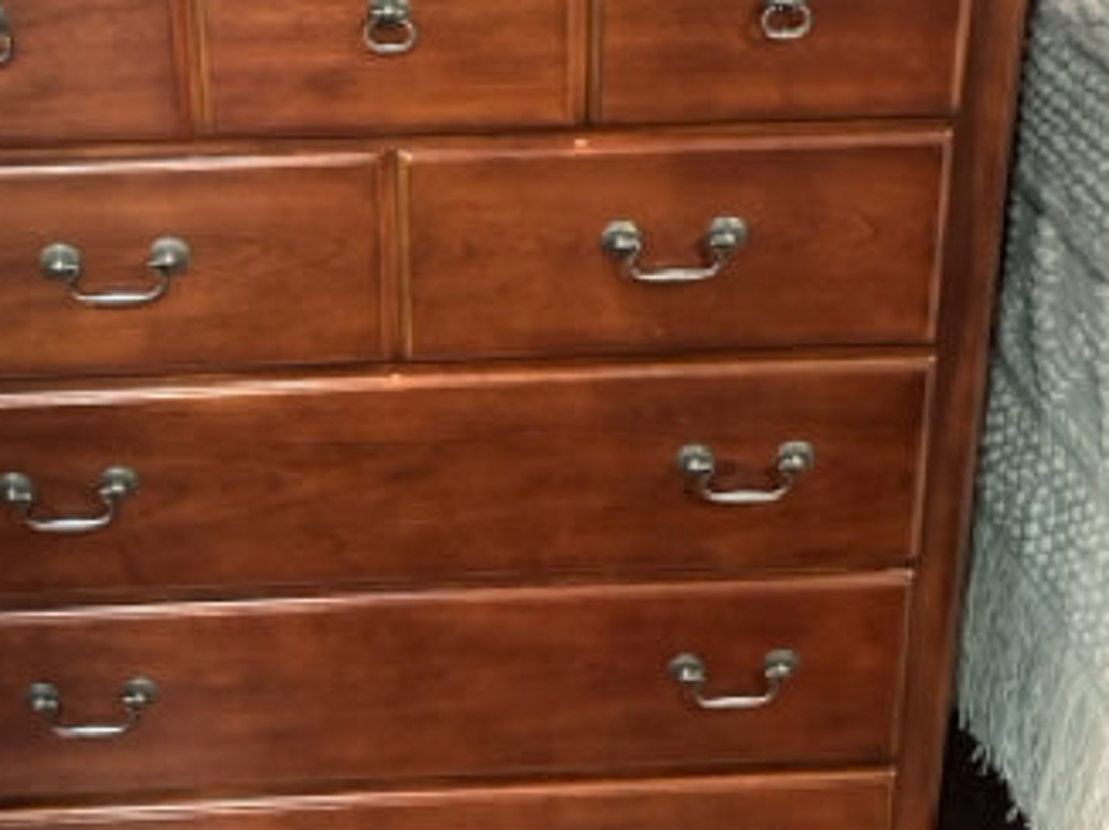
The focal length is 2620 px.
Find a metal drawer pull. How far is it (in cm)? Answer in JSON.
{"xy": [712, 246], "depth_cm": 209.5}
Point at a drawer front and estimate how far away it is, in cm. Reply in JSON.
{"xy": [403, 481], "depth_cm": 216.8}
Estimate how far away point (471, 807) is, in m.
2.296
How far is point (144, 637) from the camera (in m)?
2.215
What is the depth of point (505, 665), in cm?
224.2
